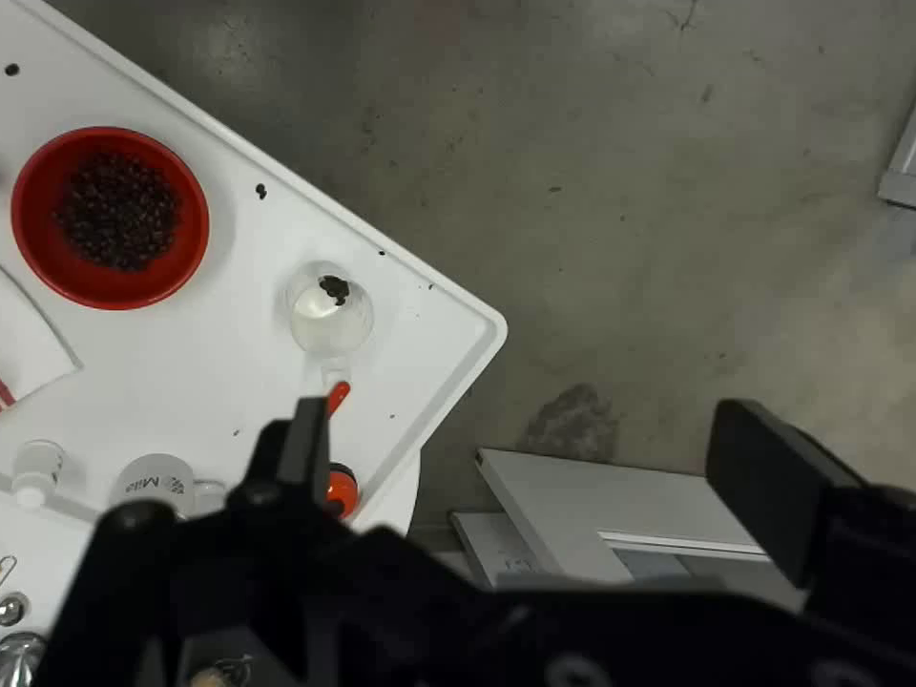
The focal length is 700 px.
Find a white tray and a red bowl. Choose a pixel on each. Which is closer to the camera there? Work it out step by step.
White tray: pixel (198, 370), depth ≈ 73.6 cm
Red bowl: pixel (110, 289), depth ≈ 65.6 cm
Compare the depths: 65.6 < 73.6
Closer: red bowl
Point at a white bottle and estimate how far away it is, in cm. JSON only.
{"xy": [42, 456], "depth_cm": 71.6}
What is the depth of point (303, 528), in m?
0.107
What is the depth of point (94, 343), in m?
0.695
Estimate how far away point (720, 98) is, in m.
1.590
